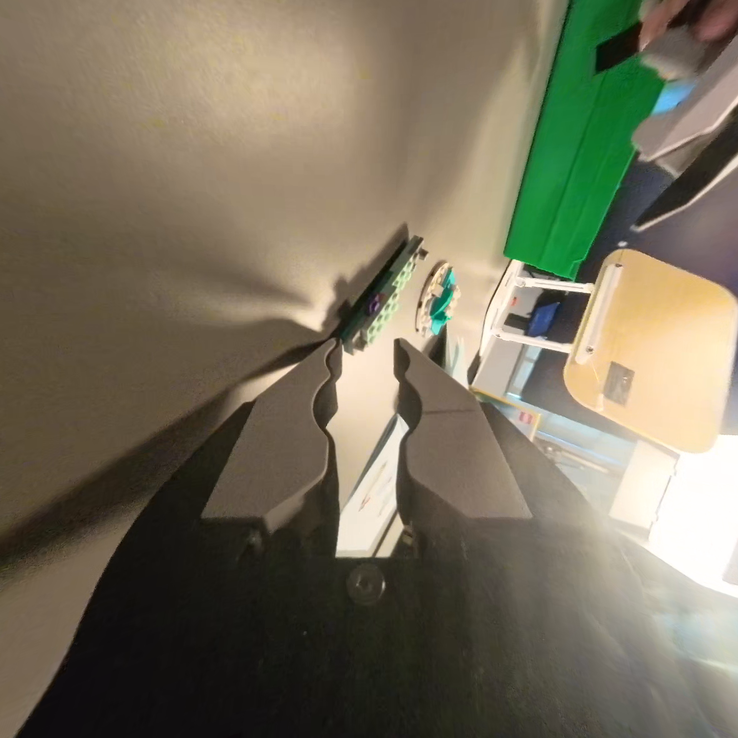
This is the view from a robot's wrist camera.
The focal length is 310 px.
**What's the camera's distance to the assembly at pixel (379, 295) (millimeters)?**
approximately 159 mm

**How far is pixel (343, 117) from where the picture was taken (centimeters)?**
approximately 10.7 cm

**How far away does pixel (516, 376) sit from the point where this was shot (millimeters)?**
approximately 4111 mm

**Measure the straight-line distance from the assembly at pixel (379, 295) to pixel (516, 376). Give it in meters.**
approximately 4.411 m

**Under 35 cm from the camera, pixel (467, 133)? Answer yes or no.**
yes

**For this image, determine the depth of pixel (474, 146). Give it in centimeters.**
approximately 22.0 cm

